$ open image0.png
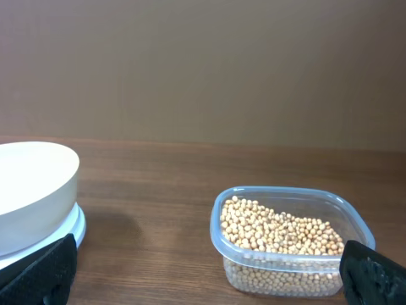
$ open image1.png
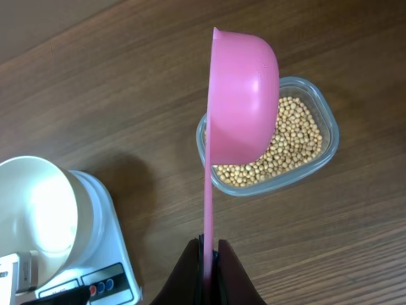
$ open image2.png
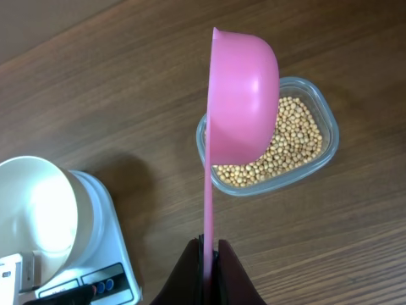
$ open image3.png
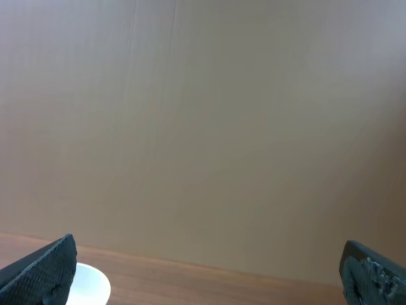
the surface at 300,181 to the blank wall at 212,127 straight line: 229 millimeters
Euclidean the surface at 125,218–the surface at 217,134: 302 millimeters
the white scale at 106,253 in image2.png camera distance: 392 millimeters
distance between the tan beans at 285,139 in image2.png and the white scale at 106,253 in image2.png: 295 millimeters
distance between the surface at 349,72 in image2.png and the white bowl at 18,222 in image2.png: 528 millimeters
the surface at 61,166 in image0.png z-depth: 366 millimeters
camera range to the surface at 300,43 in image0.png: 533 millimeters
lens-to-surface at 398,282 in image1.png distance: 327 millimeters
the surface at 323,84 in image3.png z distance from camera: 573 millimeters
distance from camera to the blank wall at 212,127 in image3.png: 617 millimeters
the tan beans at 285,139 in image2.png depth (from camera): 354 millimeters
